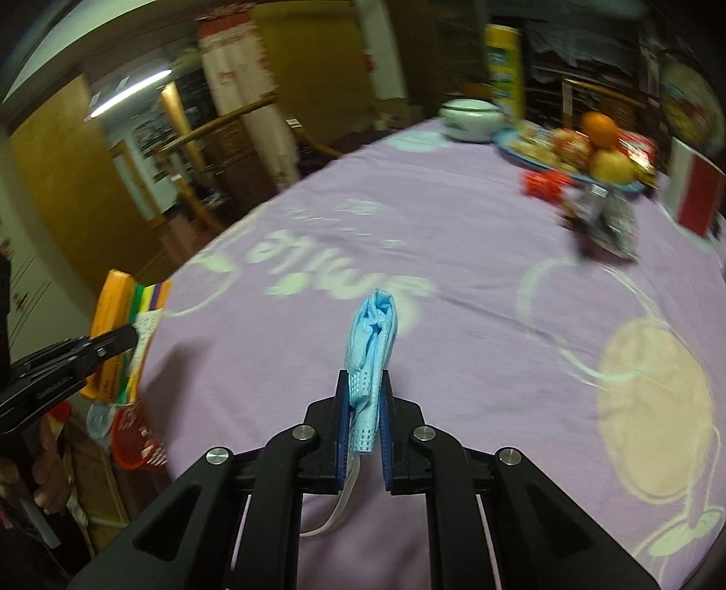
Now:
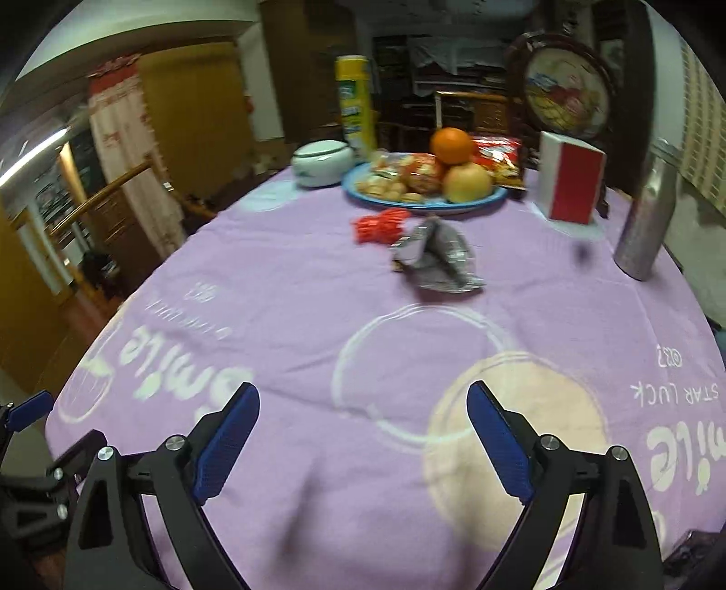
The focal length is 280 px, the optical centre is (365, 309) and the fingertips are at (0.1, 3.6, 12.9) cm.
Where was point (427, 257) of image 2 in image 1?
[596, 218]
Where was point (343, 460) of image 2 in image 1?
[532, 378]
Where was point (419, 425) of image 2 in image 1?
[594, 360]
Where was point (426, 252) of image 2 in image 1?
[596, 213]
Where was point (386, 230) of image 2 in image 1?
[551, 188]
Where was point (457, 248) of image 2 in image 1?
[624, 217]
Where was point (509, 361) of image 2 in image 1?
[656, 326]
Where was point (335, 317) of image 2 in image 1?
[511, 250]
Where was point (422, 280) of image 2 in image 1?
[595, 236]
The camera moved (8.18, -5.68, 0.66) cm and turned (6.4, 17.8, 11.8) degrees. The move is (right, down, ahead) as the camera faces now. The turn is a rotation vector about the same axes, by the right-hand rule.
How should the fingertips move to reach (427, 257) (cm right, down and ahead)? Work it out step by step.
In image 1: (596, 218)
Lens distortion: too large to triangulate
Depth by eye ~ 27.1 cm
Right of the camera ~ 6.2 cm
Down from the camera ~ -5.2 cm
From the fingertips = (right, down, depth) - fingertips = (6.2, -5.2, 27.1) - (0.1, 3.6, 12.9) = (6.1, -8.8, 14.2) cm
Between the fingers? no
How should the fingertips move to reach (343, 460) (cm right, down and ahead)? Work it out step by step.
In image 1: (532, 378)
Lens distortion: too large to triangulate
Depth by eye ~ 17.5 cm
Right of the camera ~ -1.5 cm
Down from the camera ~ 10.6 cm
From the fingertips = (right, down, depth) - fingertips = (-1.5, 10.6, 17.5) - (0.1, 3.6, 12.9) = (-1.6, 7.0, 4.6) cm
Between the fingers? no
